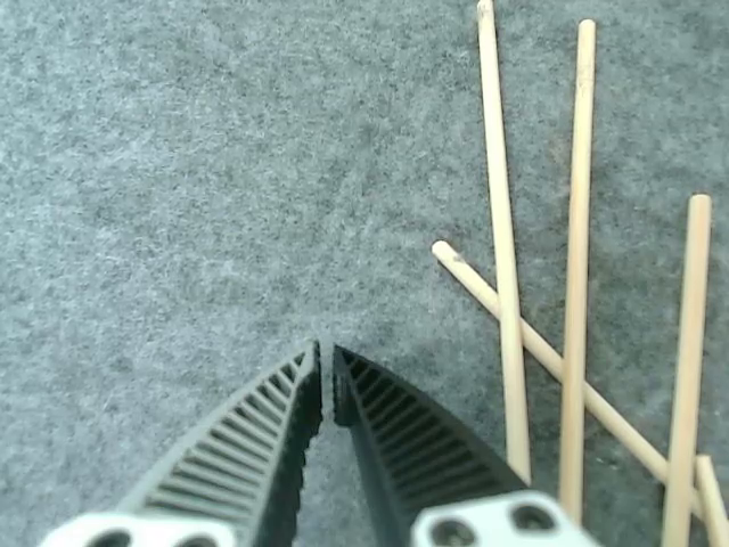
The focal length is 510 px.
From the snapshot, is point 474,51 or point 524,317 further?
point 474,51

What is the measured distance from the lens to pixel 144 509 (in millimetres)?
78

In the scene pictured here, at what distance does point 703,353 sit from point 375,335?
95 millimetres

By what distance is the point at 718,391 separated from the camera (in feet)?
0.483

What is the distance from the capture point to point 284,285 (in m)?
0.153

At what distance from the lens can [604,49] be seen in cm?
17.6

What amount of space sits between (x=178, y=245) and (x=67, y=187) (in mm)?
40

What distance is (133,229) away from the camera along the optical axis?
15.7cm

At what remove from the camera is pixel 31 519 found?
13.5cm

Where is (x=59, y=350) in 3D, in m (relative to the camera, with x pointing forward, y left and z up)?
(0.147, 0.087, -0.022)

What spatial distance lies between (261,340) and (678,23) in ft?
0.584

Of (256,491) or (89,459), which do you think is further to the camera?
(89,459)

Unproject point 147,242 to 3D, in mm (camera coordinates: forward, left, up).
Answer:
(156, 65, 9)

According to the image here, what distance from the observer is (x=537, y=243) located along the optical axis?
0.158 metres

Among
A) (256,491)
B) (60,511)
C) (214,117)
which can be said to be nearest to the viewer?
(256,491)

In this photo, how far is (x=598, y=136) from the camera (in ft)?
0.548

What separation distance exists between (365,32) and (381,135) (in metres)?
0.038

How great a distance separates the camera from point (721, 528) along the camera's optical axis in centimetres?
13.2

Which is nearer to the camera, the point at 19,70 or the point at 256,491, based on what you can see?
the point at 256,491

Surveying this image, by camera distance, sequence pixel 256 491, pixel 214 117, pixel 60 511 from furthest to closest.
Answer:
pixel 214 117, pixel 60 511, pixel 256 491

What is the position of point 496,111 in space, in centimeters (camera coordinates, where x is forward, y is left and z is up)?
(16.3, -4.2, 5.1)

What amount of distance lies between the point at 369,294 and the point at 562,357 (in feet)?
0.192

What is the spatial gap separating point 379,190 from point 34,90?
0.118m
